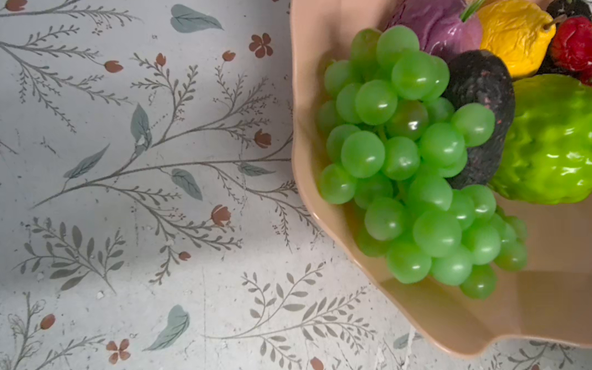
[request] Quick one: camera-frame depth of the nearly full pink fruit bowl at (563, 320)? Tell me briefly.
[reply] Around 20.0 centimetres.
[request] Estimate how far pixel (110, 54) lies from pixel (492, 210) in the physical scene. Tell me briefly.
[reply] It comes to 22.6 centimetres.
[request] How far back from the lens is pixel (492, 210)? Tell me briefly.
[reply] Approximately 17.6 centimetres.
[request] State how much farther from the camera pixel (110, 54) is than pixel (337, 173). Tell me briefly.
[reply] 5.9 centimetres.
